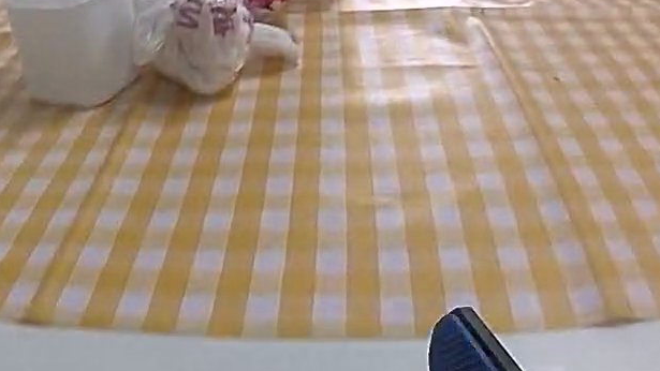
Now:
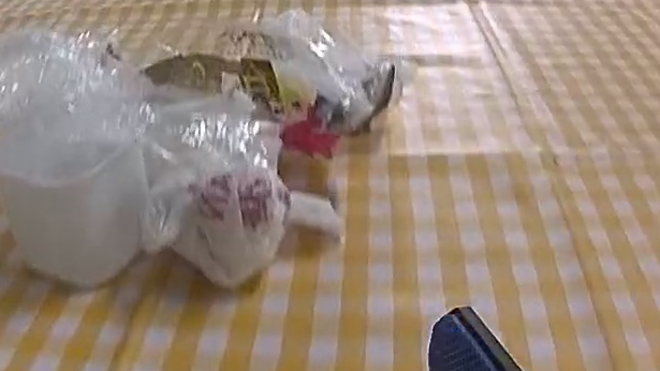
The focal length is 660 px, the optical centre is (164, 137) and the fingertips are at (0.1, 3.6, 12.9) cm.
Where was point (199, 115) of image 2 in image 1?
out of view
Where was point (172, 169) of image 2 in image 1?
[155, 2]
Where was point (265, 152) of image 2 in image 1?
out of view
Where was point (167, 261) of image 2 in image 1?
[154, 81]
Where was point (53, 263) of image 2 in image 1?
[58, 86]
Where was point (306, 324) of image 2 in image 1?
[270, 115]
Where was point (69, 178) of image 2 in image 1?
[72, 3]
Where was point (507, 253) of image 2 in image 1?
[441, 69]
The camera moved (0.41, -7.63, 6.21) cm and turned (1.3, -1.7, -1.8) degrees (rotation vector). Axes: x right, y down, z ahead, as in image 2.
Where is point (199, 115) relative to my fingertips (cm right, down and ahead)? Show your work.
Match in image 1: out of view, so can't triangulate
Depth by eye ≈ 28.2 cm
Right of the camera = (x − centre x) × depth / focal length = (199 − 164) × 28.2 / 660 = 1.5 cm
Down from the camera = (y − centre y) × depth / focal length = (115 − 137) × 28.2 / 660 = -0.9 cm
From the fingertips = (right, down, depth) − fingertips = (1.5, -0.9, 28.2) − (0.1, 3.6, 12.9) = (1.4, -4.5, 15.3) cm
Between the fingers? no
